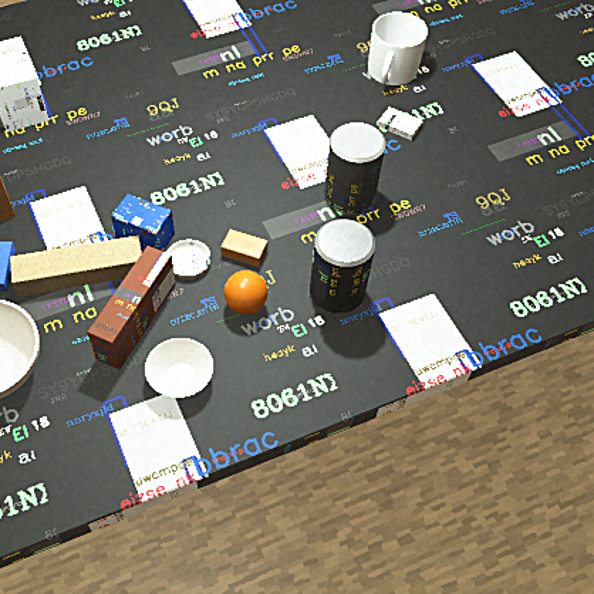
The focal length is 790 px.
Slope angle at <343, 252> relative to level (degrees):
0
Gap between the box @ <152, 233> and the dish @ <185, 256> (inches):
0.4
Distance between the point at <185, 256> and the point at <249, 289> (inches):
5.4
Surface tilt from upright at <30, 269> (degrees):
90
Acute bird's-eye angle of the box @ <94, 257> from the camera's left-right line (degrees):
14
